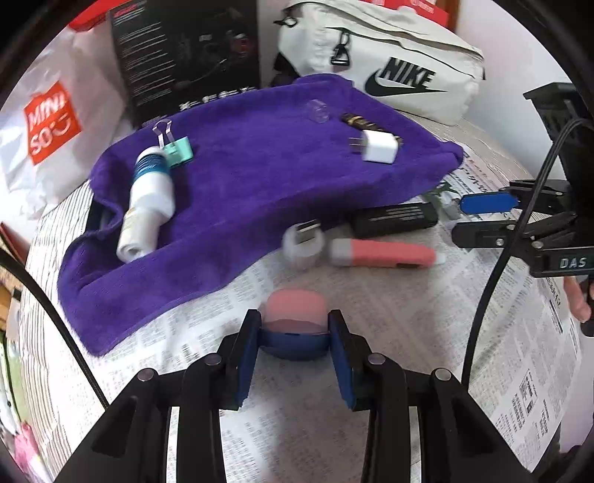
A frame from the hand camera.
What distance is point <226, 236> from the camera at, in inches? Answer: 4.6
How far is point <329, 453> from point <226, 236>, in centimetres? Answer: 12.9
